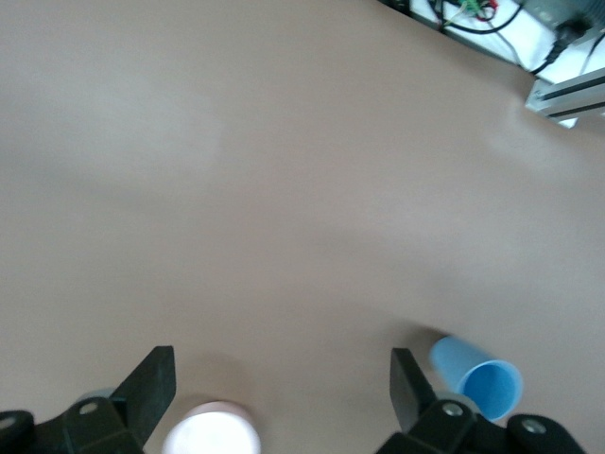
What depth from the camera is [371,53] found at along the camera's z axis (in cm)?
48.7

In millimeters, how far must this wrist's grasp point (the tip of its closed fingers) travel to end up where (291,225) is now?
352

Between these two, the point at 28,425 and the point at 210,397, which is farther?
the point at 210,397

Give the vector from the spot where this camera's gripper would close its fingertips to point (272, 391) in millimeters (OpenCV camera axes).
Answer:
(-38, 174, 375)

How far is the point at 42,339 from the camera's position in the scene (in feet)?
1.64

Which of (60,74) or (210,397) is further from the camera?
(210,397)

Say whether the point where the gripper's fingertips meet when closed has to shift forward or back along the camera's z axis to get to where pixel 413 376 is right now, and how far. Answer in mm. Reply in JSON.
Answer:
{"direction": "back", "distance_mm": 40}

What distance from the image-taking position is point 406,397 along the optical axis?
125 mm

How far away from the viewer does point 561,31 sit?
474 millimetres

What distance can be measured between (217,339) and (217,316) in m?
0.03

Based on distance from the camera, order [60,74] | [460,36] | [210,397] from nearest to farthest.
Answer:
[60,74]
[460,36]
[210,397]

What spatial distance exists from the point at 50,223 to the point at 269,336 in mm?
331

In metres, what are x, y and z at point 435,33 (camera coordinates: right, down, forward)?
(0.176, -0.267, 0.492)

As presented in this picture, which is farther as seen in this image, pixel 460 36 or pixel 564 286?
pixel 564 286

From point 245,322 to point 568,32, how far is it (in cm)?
57.3

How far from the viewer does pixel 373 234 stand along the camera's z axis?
1.710ft

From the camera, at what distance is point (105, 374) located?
1.683 ft

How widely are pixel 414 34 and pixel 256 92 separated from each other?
8.92 inches

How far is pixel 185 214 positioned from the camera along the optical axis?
19.43 inches

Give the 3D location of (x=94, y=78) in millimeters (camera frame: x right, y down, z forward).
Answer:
(-268, -193, 461)

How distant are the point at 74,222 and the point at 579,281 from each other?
741mm

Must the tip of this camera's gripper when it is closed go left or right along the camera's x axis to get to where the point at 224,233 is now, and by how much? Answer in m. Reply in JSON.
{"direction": "left", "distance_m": 0.100}

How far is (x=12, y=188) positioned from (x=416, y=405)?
55.6 centimetres

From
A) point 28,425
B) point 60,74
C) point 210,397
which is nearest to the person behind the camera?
point 28,425

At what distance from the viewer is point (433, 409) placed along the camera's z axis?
0.346 feet

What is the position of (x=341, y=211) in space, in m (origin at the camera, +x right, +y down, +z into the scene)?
(0.051, -0.027, 0.513)

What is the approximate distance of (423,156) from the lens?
0.51 metres
